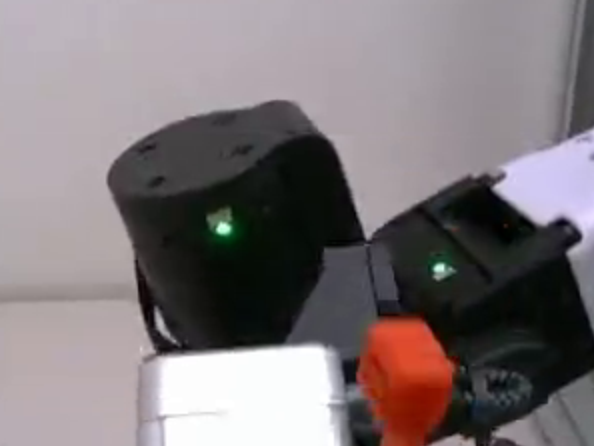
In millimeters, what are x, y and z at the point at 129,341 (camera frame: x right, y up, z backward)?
(-199, -139, -916)

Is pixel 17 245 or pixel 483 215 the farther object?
pixel 17 245

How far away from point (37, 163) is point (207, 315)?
0.73m

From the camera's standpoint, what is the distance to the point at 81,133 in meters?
0.90

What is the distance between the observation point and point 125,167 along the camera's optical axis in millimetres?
261

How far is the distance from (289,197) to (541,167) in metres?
0.11

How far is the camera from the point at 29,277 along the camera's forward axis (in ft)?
3.22

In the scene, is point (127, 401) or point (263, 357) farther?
point (127, 401)

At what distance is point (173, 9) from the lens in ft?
2.77

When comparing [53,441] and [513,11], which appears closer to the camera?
[53,441]

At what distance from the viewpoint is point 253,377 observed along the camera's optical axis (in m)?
0.15

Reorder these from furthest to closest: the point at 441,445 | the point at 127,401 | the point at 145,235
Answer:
the point at 127,401, the point at 441,445, the point at 145,235

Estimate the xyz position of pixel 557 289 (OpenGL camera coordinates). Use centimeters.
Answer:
(8.9, -2.3, -27.4)

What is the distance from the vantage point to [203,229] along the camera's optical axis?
9.28 inches

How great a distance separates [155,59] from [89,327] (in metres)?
0.33

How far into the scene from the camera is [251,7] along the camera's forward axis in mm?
848

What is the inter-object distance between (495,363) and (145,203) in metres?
0.12

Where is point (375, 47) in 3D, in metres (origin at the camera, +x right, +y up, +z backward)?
(0.086, 0.197, -0.876)

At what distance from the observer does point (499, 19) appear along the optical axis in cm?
87.1

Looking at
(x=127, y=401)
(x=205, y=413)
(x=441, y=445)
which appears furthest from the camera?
(x=127, y=401)

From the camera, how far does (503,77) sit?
90.1 cm

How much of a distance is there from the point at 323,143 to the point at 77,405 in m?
0.64

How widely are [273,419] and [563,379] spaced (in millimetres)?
172
